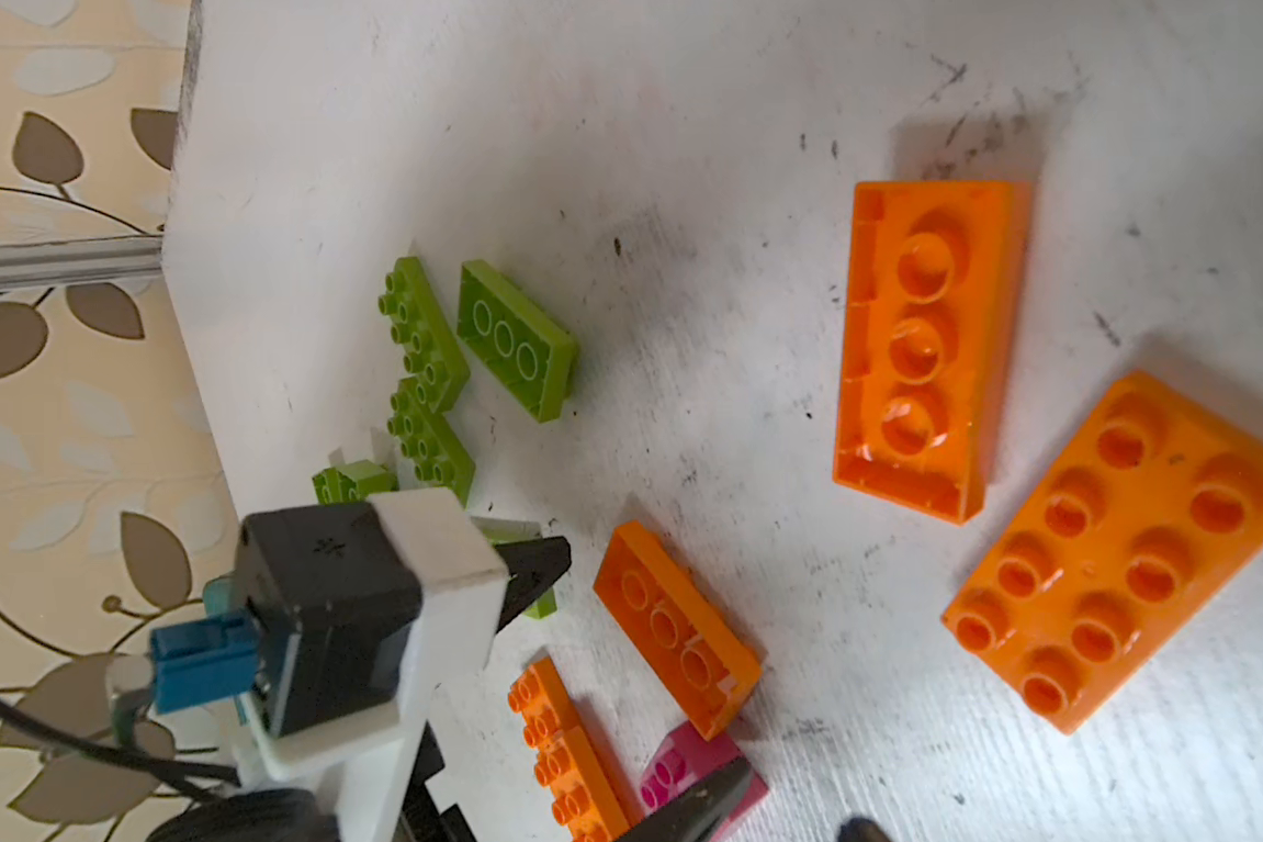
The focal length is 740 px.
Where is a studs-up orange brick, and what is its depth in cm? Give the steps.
Pixel: (1166, 497)
Opposite edges: (998, 674), (1229, 423)
Size in pixels = √((1229 - 998)² + (674 - 423)²) = 341 px
Actual size ≈ 6.1 cm
Depth = focal length × actual size / size in pixels = 740 × 6.1 / 341 = 13.2 cm
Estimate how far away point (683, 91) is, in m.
0.198
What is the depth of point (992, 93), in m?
0.142
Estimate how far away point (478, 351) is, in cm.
28.7
